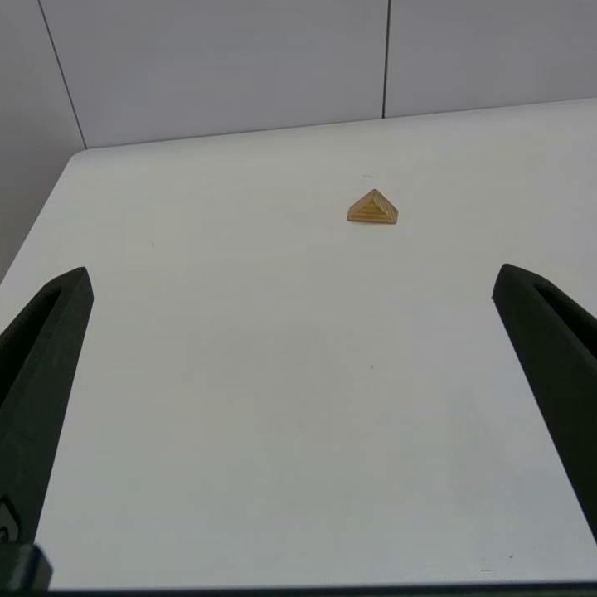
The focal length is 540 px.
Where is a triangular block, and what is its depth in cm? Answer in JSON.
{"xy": [373, 210], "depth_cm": 51.7}
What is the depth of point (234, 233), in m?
0.532
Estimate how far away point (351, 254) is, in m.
0.485
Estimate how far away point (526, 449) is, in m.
0.320
